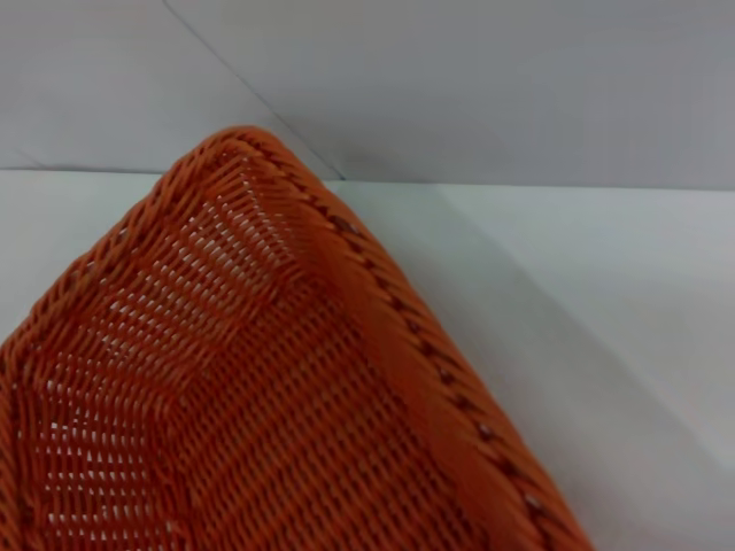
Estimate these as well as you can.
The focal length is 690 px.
**Question:** In this image, is the orange basket located at <242, 392> over 19 inches away from the camera? (Y/N)
**Answer:** N

**Question:** What's the depth to the spot at <587, 311>, in inches?
**Answer:** 11.8 inches

**Question:** Is the spot at <249, 359> more distant from the camera than 7.9 inches? (Y/N)
**Answer:** Y

**Question:** How far does the spot at <587, 311> sit from the orange basket located at <242, 392>, in inches?
**Answer:** 7.3 inches

**Question:** So how far away from us is the spot at <369, 386> in this picture, in inches?
**Answer:** 13.2 inches

**Question:** Are the camera and the spot at <133, 71> separated by more than 30 inches? (Y/N)
**Answer:** N

**Question:** Tell me the distance between the camera and the spot at <131, 260>. Measure in inches.
**Answer:** 14.0 inches

**Question:** For the spot at <349, 447> and the spot at <350, 139>, whose distance to the camera is larger?
**Answer:** the spot at <350, 139>

